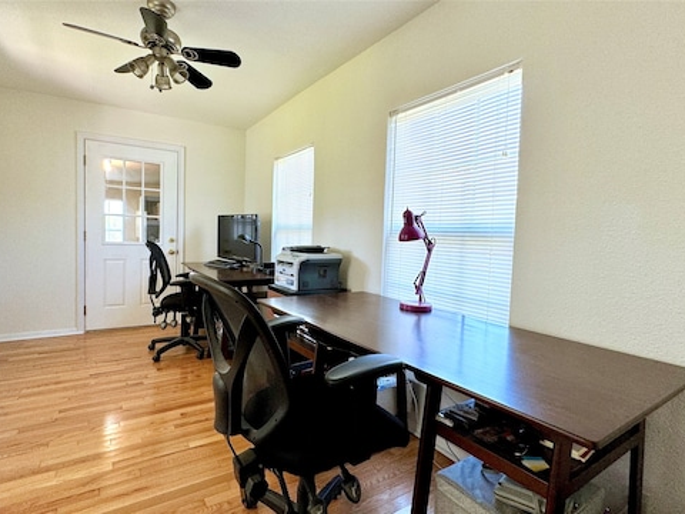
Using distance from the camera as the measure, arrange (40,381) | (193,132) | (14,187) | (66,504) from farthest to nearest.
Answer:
(193,132) → (14,187) → (40,381) → (66,504)

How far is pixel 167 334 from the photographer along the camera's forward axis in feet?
12.9

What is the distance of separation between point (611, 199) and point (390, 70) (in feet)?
5.15

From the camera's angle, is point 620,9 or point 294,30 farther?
point 294,30

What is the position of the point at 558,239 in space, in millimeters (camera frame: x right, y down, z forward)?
(898, -74, 1564)

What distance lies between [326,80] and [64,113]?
9.13 ft

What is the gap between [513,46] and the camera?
1.72 m

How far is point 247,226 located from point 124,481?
7.89ft

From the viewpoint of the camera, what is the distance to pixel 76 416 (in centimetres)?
215

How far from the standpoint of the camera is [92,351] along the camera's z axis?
328 cm

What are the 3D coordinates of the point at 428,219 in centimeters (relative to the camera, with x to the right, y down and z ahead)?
(50, -22, 217)

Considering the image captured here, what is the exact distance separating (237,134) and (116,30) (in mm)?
2326

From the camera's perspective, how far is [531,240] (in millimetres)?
1661

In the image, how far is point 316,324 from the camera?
1567mm

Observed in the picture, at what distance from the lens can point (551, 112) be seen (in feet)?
5.20

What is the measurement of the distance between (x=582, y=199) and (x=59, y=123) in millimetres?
4542

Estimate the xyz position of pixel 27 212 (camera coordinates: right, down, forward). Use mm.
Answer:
(-3161, -450, 3507)

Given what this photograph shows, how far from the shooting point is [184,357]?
3242 millimetres

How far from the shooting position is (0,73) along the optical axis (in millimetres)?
3010

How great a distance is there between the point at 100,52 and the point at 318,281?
2351 millimetres

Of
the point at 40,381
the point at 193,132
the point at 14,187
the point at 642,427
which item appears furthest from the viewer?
the point at 193,132

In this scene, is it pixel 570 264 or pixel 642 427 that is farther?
pixel 570 264

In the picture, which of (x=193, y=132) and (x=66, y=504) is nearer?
(x=66, y=504)
